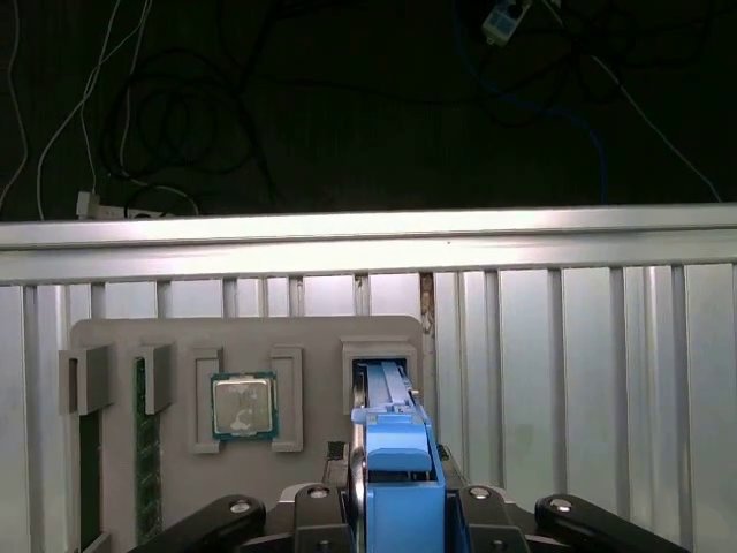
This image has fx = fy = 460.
If the box drawn around the disk is expanded until it covers the processor chip at x=242, y=406 too, which vertical edge of the box stays where it was, the right or left one?
a. right
b. left
-> a.
Switching sharp focus from the processor chip at x=242, y=406 to the disk, should the focus distance move farther or nearer?
a. farther
b. nearer
-> b.
In Hebrew reading order, which of the disk or the processor chip at x=242, y=406 would be read last?
a. the disk
b. the processor chip
-> b.
A rope from the camera is just long enough to reach the disk. Would it reach the processor chip at x=242, y=406 too?
a. no
b. yes
-> a.
